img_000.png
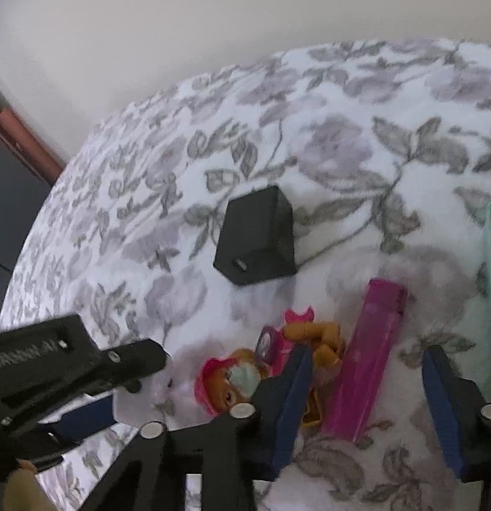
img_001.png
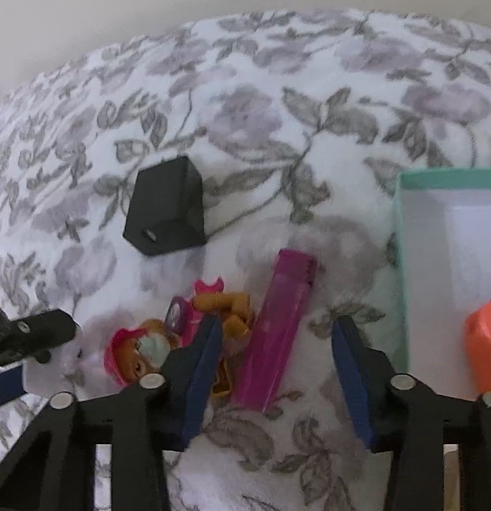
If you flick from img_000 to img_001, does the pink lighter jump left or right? Left.
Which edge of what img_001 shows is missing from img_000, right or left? Right.
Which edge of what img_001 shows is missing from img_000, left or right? Right.
